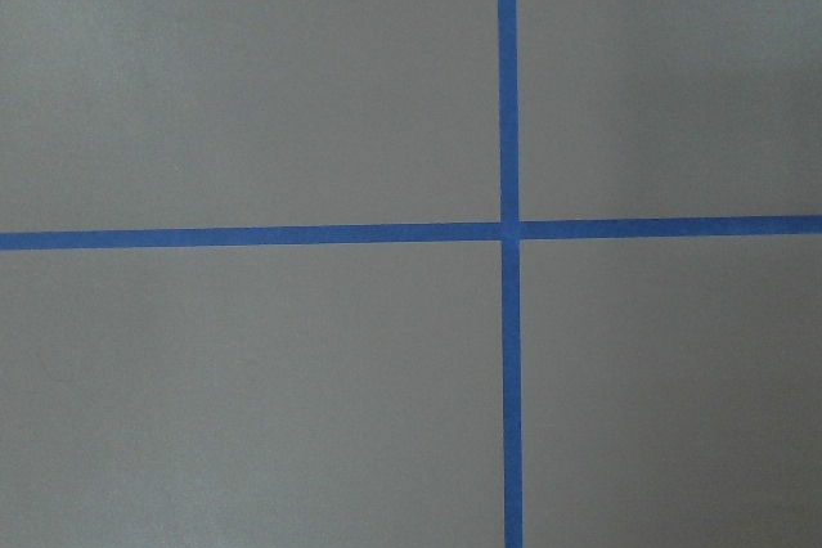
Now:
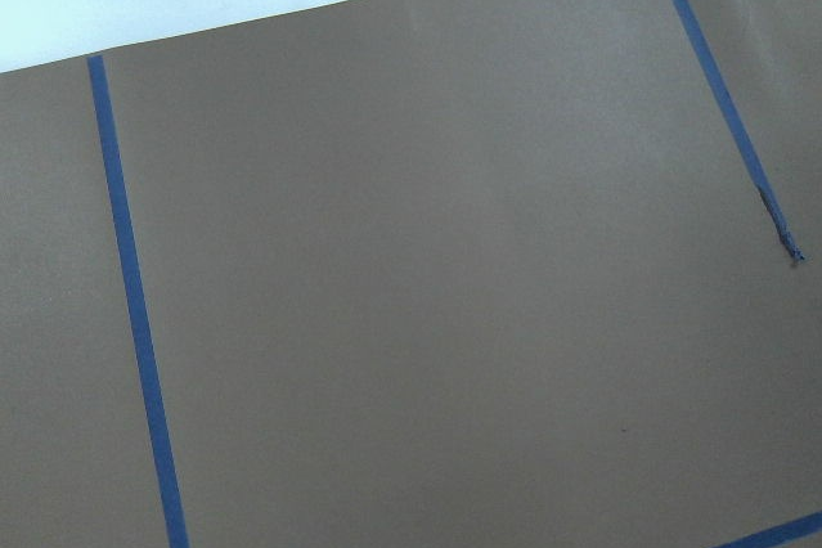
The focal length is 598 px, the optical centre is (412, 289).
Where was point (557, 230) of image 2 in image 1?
out of view
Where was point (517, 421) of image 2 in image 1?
out of view
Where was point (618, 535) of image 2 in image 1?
out of view
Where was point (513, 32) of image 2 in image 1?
out of view
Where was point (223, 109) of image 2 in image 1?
out of view
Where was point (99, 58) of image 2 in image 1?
out of view
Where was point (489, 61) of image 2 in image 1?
out of view
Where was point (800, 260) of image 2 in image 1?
out of view
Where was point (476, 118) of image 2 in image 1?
out of view
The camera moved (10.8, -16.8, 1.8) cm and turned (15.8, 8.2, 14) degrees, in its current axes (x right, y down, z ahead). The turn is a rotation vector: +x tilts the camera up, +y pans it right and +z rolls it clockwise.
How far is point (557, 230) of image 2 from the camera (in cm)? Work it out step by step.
Same point in image 1: out of view, so can't triangulate
Depth ≈ 38.2 cm
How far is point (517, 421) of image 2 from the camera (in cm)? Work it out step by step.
Same point in image 1: out of view, so can't triangulate
Depth ≈ 35.3 cm
